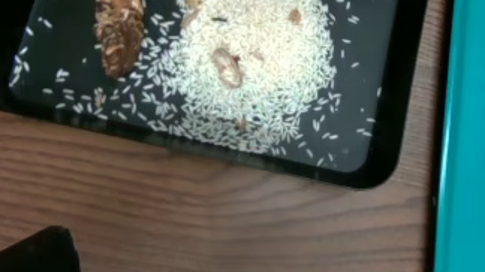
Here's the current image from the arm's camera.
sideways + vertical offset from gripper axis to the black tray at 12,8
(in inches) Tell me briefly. Move 7.6 inches to the left and 0.9 inches down.
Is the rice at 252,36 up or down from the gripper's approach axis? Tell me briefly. Go down.
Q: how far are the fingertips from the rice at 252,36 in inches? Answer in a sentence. The rice at 252,36 is located 9.9 inches from the end effector's fingertips.
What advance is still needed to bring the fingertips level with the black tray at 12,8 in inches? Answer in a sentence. Depth-wise, along the approach, the black tray at 12,8 lies in front of the fingers by 9.0 inches.
